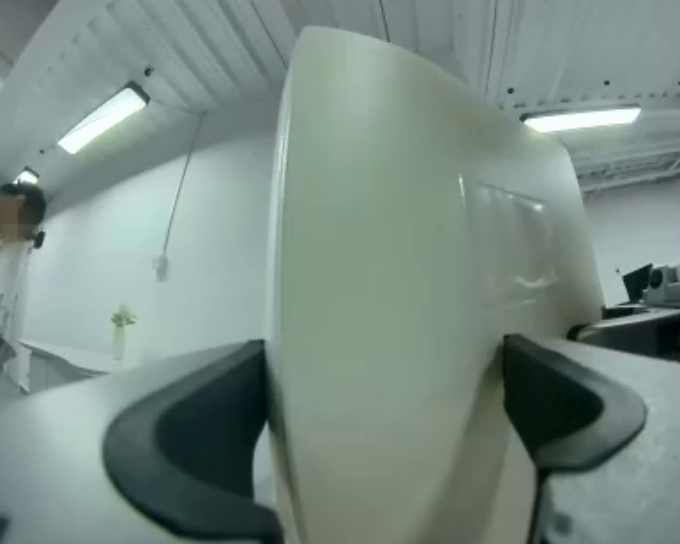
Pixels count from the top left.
Prompt: Tell me by how much the spot at x=244, y=82 is farther from the camera than the spot at x=256, y=23. (Unit: cm) Roughly is fine.
Response: Roughly 45 cm farther from the camera.

Prompt: What's the z-distance of the spot at x=186, y=43 from the camera in cm? Roughly is fine.
Response: It's about 134 cm away.

Prompt: Estimate the camera's range to the spot at x=191, y=154. (Unit: cm) Roughly is fine.
Response: Around 184 cm.

Prompt: the camera and the spot at x=186, y=66 more than 91 cm apart?
Response: Yes

Prompt: Depth to the spot at x=610, y=119, please. (Unit: cm) Roughly is fine.
Response: It's 127 cm away.

Prompt: Find the distance between the spot at x=239, y=173 and the camera. (Unit: cm) Roughly is fine.
Response: Somewhere near 160 cm.

Prompt: Please estimate how far the spot at x=186, y=66 lies from the spot at x=610, y=119. (Unit: cm) Roughly is fine.
Response: 346 cm

